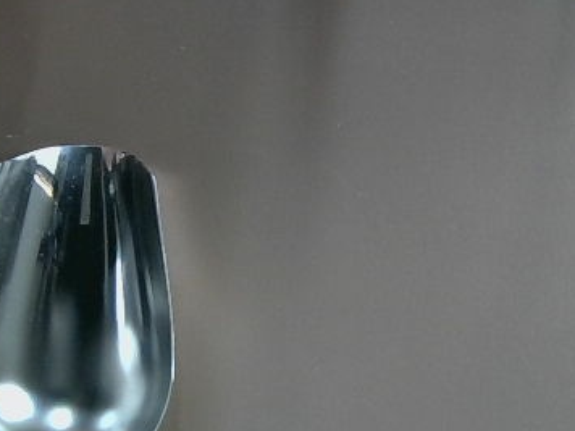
(1) Depth reading at the spot at (52, 171)? Measure in cm.
Solution: Roughly 33.3 centimetres from the viewpoint.
(2) How far from the camera would you say the spot at (277, 242) is? Measure in cm.
Solution: The camera is 34.7 centimetres from the spot at (277, 242).
(3) camera to the spot at (220, 386) distance pls
Measure in cm.
Solution: 34.9 centimetres.
(4) How far into the scene is the spot at (196, 412), counting from the camera? Measure in cm.
Solution: Close to 35.0 centimetres.
